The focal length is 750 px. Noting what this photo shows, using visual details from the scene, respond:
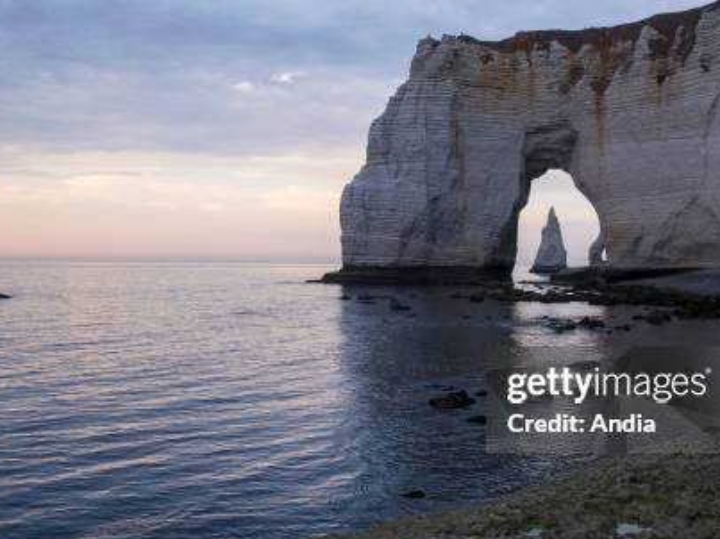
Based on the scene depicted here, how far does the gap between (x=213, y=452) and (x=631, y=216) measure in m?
41.2

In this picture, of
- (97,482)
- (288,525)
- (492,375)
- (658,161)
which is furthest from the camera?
(658,161)

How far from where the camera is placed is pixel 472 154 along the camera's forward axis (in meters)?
53.5

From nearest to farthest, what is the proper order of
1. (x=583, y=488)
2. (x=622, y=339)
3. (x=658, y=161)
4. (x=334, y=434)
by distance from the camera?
(x=583, y=488) → (x=334, y=434) → (x=622, y=339) → (x=658, y=161)

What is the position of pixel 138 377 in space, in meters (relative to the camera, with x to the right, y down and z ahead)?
(-5.19, 2.54, 17.83)

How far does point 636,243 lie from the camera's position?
4687 centimetres

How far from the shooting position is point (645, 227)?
150ft

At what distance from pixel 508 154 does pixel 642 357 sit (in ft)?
121

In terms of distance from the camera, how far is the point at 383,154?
5527 centimetres

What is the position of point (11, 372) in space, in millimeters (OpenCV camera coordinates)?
(-8414, 2488, 18502)

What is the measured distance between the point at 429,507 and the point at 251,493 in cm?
214

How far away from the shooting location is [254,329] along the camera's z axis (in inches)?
1178

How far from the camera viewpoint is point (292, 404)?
568 inches

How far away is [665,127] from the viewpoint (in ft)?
147

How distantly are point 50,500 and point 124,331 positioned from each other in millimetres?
21682

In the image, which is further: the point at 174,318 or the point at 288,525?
the point at 174,318

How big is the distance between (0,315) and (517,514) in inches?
1425

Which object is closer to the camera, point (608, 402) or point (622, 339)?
point (608, 402)

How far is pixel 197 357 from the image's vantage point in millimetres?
21376

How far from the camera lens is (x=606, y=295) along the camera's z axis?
127 ft

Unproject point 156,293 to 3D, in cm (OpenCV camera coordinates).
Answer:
(-1640, 195, 6139)

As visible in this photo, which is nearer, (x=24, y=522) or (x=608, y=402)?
(x=24, y=522)

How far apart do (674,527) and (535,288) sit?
155ft
